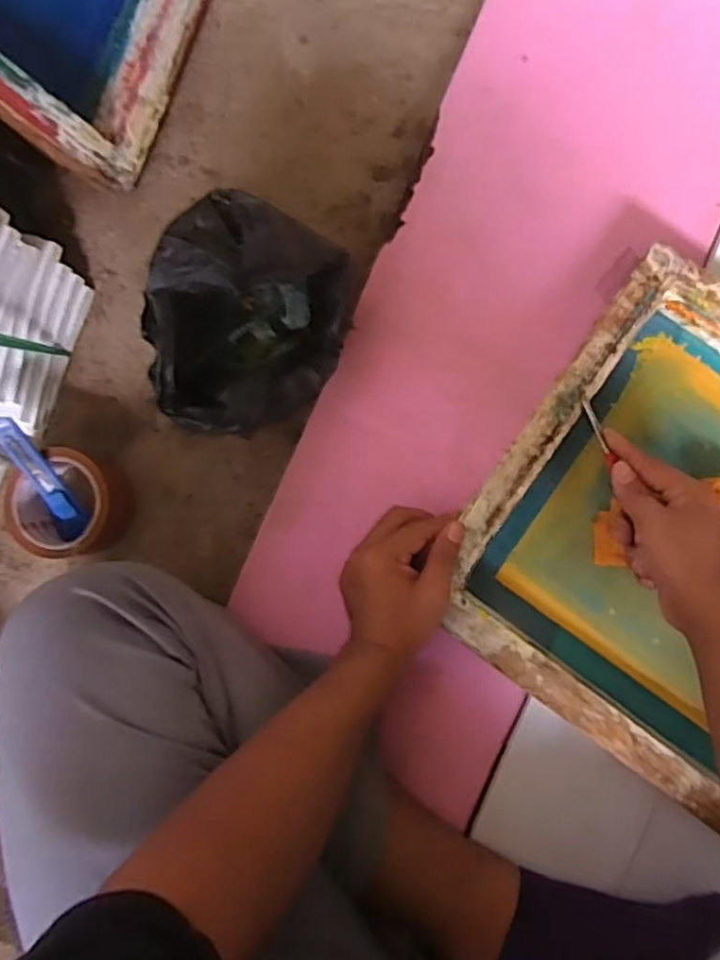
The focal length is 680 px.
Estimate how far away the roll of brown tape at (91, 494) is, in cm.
61.8
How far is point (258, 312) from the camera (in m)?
0.481
